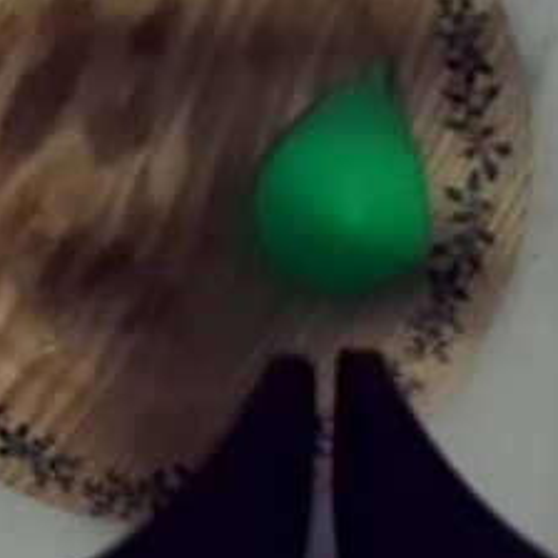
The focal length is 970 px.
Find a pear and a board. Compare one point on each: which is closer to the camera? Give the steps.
Pear: at (345, 195), depth ≈ 32.8 cm
Board: at (33, 70), depth ≈ 38.7 cm
Compare the depths: 32.8 < 38.7
Closer: pear
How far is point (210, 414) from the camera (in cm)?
37.5
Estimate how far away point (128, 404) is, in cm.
37.6
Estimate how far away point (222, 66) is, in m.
0.388
